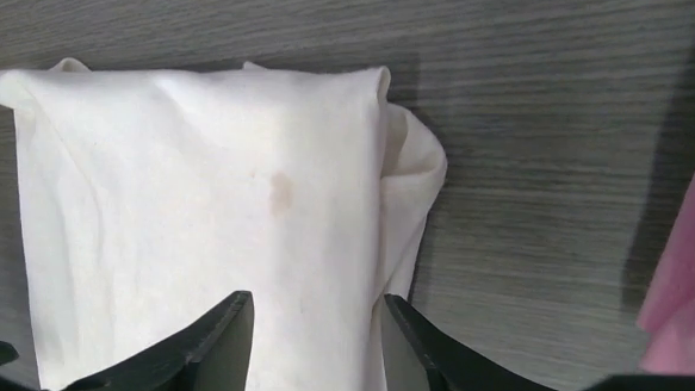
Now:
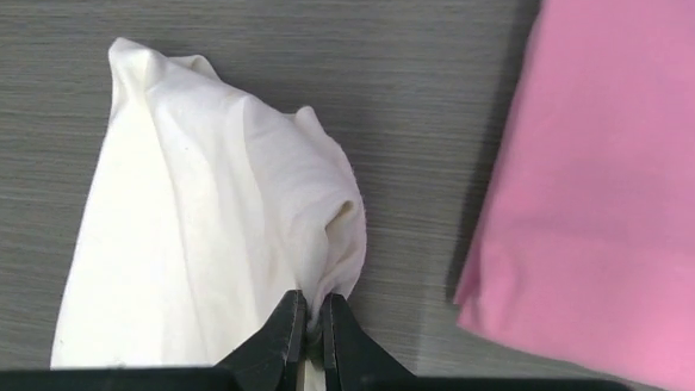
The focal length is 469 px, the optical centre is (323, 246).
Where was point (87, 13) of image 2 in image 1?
out of view
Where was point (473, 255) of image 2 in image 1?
[684, 244]
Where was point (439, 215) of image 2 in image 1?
[609, 160]
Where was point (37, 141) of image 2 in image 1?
hidden
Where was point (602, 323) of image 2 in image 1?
out of view
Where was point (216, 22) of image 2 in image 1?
out of view
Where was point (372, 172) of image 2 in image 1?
[480, 96]
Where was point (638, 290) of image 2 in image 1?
out of view
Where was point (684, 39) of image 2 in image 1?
out of view
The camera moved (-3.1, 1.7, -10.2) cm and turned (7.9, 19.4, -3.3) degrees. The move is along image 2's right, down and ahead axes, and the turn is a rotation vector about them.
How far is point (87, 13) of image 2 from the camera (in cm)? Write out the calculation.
Match in image 1: out of view, so can't triangulate
Depth: about 31.4 cm
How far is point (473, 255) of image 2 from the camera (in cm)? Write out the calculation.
Match in image 1: (684, 244)
Lens distortion: small
With the camera's turn undone = (684, 244) rotated by (-7.9, -19.4, 3.3) degrees = (477, 318)
Shift in y = 318 - 255 = 63 px
Pixels from centre = 318 - 246 = 72 px
Depth = (focal length * move down - pixels from centre * move ahead) / shift = (469 * 1.7 - 72 * (-10.2)) / 63 = (797.3 - (-734.4)) / 63 = 1531.7 / 63 = 24.3 cm
